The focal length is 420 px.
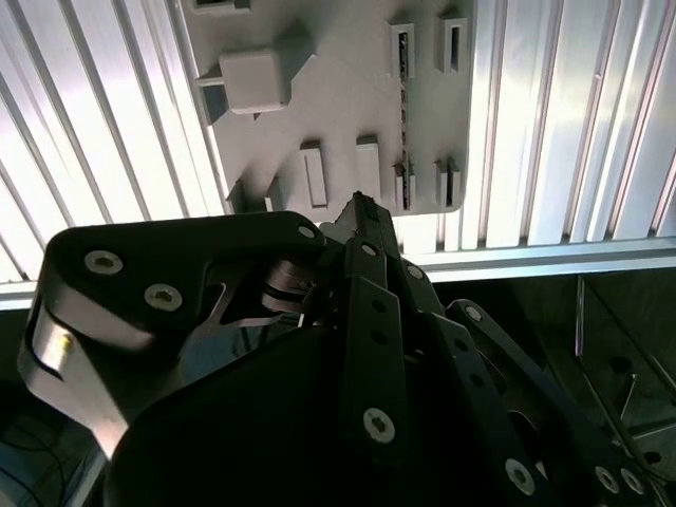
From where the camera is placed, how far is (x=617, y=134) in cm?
34.1

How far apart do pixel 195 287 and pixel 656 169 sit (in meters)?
0.414

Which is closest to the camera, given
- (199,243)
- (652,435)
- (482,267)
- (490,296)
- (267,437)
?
(267,437)

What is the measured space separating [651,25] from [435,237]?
0.225 meters

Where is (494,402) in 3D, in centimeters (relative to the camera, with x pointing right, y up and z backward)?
(3.1, -3.0, -8.2)

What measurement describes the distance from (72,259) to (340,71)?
28.3 centimetres

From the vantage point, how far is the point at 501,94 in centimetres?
32.8

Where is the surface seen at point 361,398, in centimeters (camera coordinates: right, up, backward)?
(0.4, -2.6, -7.3)

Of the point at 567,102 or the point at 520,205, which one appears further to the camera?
the point at 520,205

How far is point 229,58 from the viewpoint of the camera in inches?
7.45

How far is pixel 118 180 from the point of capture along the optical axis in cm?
37.9

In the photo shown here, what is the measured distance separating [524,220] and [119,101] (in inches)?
14.57

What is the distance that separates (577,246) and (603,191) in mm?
59

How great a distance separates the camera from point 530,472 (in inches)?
2.77

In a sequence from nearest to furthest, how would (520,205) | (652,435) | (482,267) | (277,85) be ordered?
(277,85) < (520,205) < (482,267) < (652,435)

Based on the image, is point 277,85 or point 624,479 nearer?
point 624,479

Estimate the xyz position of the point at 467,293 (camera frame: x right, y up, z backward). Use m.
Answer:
(0.423, -0.139, -1.353)

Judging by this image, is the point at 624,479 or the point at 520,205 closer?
the point at 624,479

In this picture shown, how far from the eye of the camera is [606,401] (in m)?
1.189

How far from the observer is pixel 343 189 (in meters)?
0.370

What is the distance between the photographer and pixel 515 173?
36.4 cm

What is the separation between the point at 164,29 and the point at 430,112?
0.698ft

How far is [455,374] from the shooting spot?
0.280 ft
